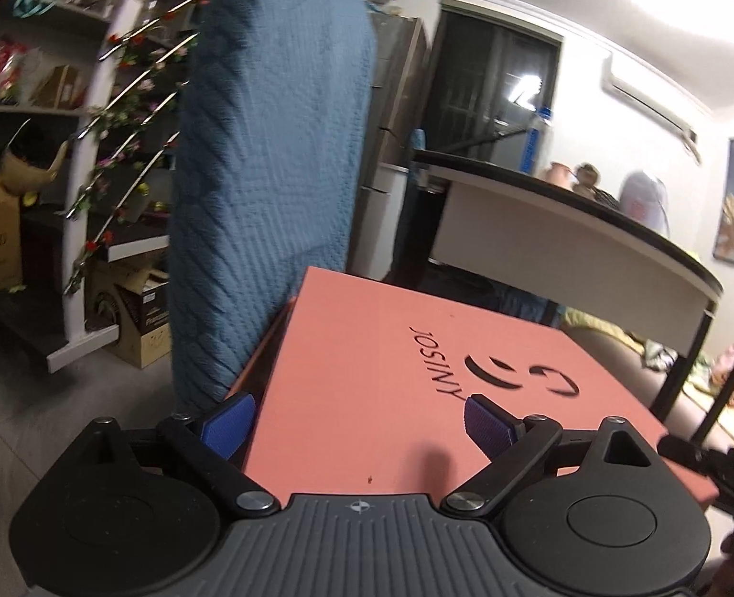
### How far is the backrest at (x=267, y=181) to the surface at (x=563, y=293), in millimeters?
It comes to 569 mm.

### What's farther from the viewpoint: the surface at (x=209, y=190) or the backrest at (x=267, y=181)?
The backrest at (x=267, y=181) is further away.

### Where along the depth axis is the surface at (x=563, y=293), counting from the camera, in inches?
23.4 in or so.

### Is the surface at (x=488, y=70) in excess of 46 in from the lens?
Yes

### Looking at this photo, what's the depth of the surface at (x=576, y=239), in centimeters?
Around 55.6 cm.

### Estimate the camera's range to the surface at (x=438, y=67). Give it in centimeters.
The camera is 207.4 cm from the surface at (x=438, y=67).

